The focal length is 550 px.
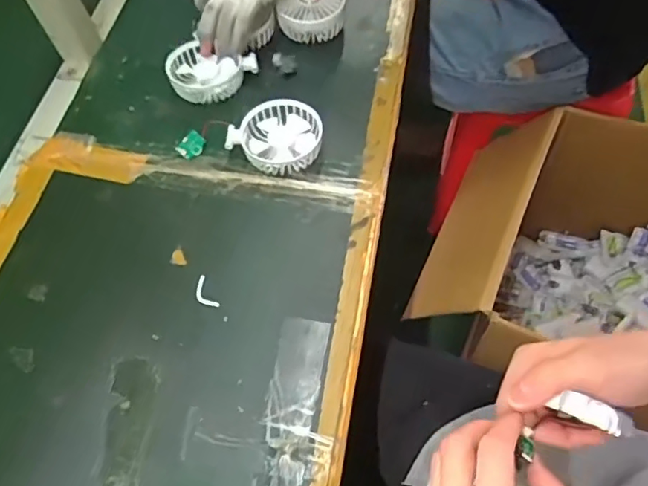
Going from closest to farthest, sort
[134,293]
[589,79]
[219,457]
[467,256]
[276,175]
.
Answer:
[219,457] < [134,293] < [276,175] < [589,79] < [467,256]

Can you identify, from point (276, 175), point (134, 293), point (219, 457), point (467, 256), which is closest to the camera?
point (219, 457)

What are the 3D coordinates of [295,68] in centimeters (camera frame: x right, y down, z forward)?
(-3.5, -21.4, 67.6)

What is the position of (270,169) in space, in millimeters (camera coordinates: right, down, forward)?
(-58, -81, 602)

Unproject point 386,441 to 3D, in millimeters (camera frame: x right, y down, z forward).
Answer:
(70, 222, 614)

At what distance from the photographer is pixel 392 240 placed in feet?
4.350

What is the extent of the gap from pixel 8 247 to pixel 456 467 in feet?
1.655

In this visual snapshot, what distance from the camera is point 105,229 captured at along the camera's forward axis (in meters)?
0.588

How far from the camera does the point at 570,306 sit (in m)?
0.994

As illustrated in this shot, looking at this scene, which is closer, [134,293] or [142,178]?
[134,293]

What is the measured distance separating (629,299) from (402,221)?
538mm

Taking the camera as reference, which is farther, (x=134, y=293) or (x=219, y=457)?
(x=134, y=293)

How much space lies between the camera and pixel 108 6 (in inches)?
30.70

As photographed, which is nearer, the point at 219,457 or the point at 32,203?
the point at 219,457

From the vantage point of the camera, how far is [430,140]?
1.446 meters

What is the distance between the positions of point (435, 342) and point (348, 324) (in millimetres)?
695

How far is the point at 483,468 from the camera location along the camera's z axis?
12.01 inches

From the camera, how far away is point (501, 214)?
0.970 m

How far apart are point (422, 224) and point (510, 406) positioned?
1.032 m

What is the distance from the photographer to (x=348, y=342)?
0.510 metres

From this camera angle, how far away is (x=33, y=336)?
0.530m

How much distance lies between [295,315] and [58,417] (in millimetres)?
230

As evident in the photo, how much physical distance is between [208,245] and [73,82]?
12.13 inches
